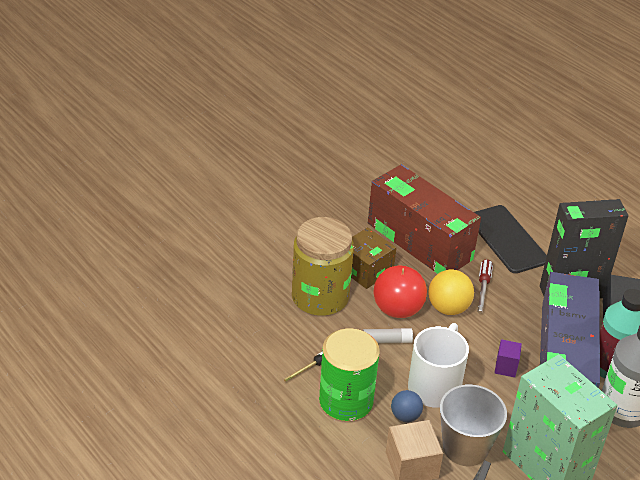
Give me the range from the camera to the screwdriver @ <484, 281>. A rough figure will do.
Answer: 6 feet.
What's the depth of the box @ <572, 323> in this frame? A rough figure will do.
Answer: 5 feet.
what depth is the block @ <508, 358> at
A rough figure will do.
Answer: 5 feet.
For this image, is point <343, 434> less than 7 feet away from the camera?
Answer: Yes.
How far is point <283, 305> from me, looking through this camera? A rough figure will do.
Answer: 6 feet.
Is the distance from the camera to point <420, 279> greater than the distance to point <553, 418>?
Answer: Yes.
